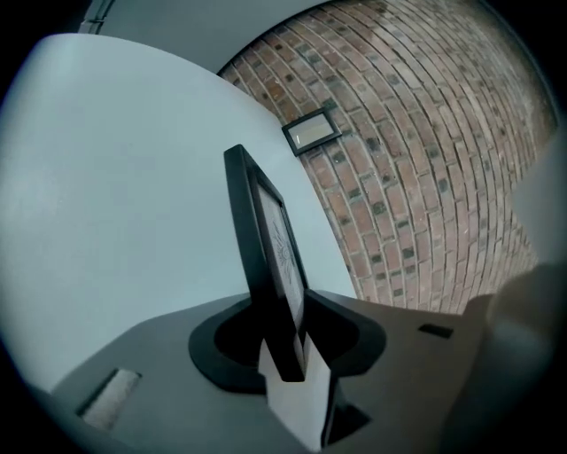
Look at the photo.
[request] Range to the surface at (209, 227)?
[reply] 9.7 cm
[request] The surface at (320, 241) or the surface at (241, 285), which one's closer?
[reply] The surface at (241, 285)
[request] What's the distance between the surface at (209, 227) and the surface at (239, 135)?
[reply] 15.8 cm
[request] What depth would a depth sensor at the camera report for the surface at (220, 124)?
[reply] 14.2 cm
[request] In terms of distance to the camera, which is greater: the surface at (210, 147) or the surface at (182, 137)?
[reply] The surface at (210, 147)
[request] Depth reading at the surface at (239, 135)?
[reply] 17.4 cm
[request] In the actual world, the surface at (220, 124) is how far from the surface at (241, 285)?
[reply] 19.4 cm
